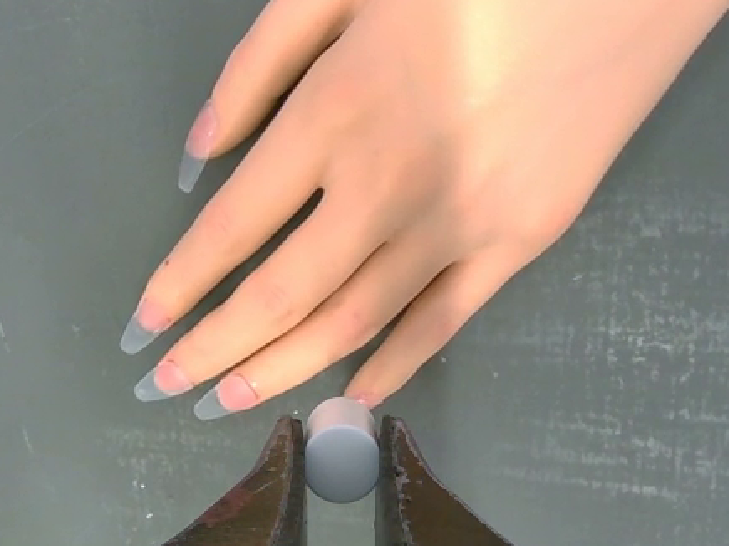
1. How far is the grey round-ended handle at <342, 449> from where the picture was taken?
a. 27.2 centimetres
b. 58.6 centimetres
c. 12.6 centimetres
c. 12.6 centimetres
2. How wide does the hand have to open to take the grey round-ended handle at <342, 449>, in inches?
0.6 inches
